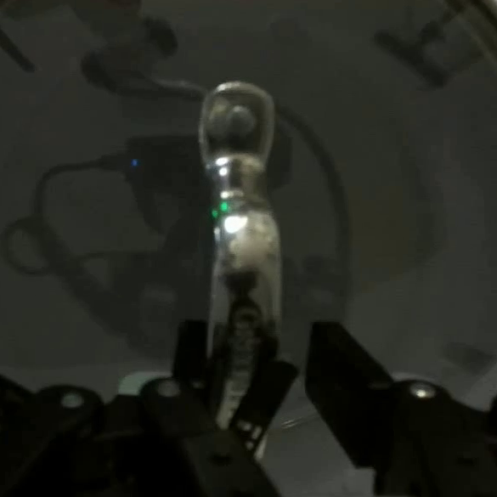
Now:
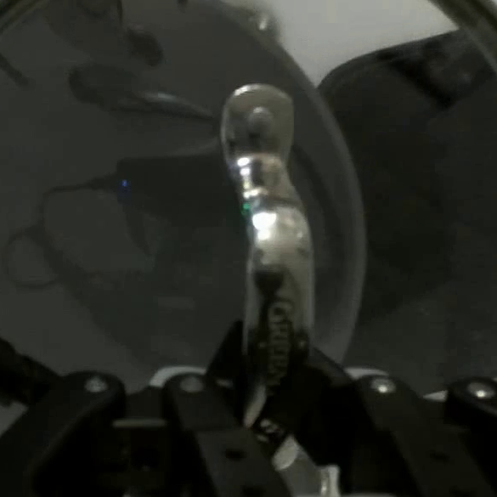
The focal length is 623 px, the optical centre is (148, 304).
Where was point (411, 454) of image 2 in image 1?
on the gripper
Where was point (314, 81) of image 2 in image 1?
out of view
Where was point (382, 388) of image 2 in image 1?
on the gripper
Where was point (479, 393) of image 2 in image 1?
on the gripper
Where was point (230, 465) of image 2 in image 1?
on the gripper
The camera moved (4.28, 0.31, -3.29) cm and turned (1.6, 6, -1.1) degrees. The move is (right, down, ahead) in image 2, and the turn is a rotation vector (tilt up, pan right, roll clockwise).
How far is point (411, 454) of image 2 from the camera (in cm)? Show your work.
In image 1: it moves with the camera, so can't triangulate
Depth ≈ 9.6 cm
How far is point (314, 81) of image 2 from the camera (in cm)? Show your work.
In image 1: out of view, so can't triangulate
Depth ≈ 27.8 cm
